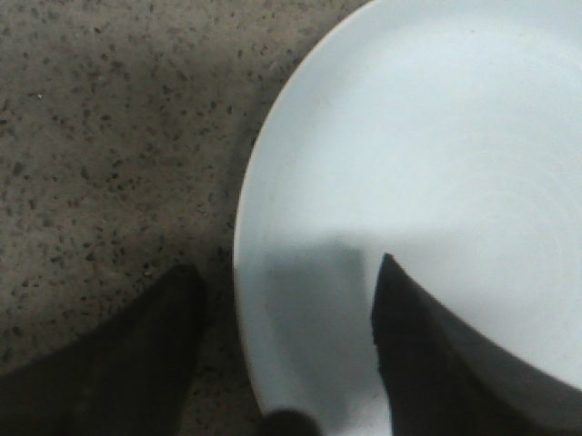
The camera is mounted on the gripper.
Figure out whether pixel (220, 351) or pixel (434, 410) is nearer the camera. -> Pixel (434, 410)
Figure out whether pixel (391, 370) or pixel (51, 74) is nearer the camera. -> Pixel (391, 370)
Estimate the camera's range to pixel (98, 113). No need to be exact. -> 13 cm
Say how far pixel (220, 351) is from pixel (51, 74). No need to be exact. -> 10 cm
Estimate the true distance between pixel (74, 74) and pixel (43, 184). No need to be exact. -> 3 cm
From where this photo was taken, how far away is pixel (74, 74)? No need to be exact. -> 13 cm
